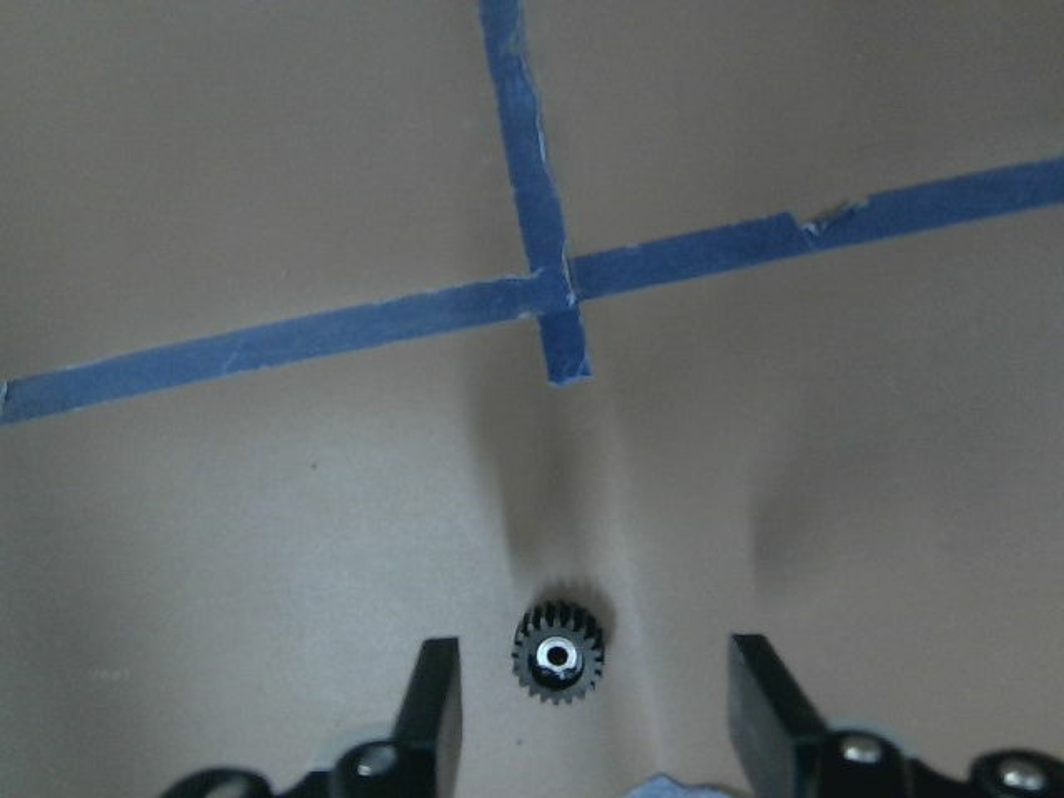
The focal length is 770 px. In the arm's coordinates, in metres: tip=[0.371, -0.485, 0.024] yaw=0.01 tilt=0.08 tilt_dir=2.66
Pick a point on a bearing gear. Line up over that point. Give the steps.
Bearing gear: pixel (556, 657)
Going straight down, the gripper lands at: (592, 639)
Gap right in the image ~ -0.009 m
Gap up in the image ~ -0.005 m
Image right, in the arm's axes = (cos(yaw), sin(yaw)) = (cos(0.01), sin(0.01)) = (1.000, 0.010)
Image up, in the arm's axes = (-sin(yaw), cos(yaw)) = (-0.010, 1.000)
Move = gap right * image right + gap up * image up = -0.009 * (1.000, 0.010) + (-0.005) * (-0.010, 1.000) = (-0.009, -0.005) m
New position = tip + move = (0.371, -0.485) + (-0.009, -0.005) = (0.362, -0.490) m
Length of the move = sqrt((-0.009)**2 + (-0.005)**2) = 0.010 m
Lined up to begin with (within 0.02 m)? 0.010 < 0.02, so yes
